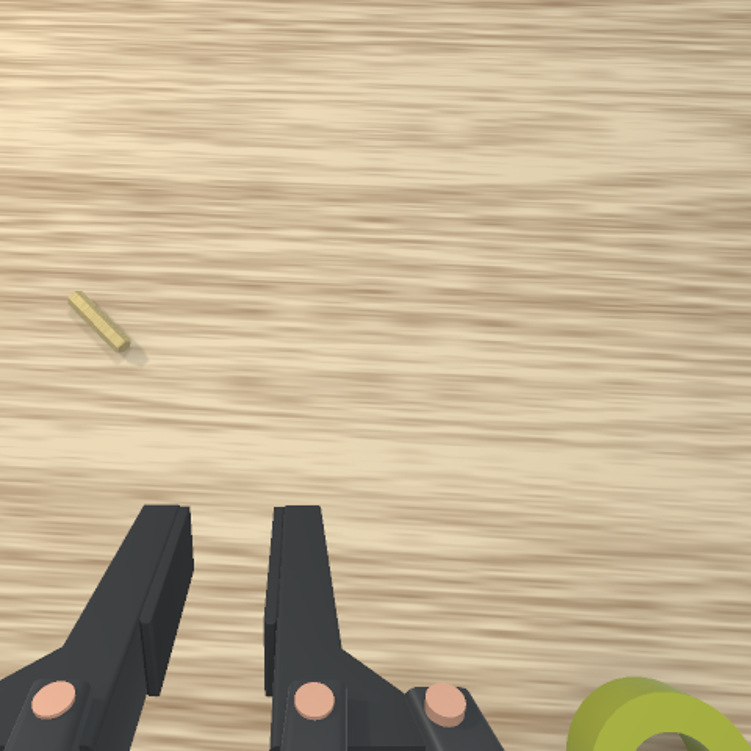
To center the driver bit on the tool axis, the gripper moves 7.3 centimetres to the left and 0.5 centimetres up.
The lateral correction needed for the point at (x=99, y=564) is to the left.
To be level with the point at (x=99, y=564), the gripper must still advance 9.3 centimetres.
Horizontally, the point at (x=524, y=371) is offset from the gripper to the right.
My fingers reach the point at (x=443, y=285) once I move 7.4 centimetres to the right, 1.8 centimetres up and 15.5 centimetres forward.
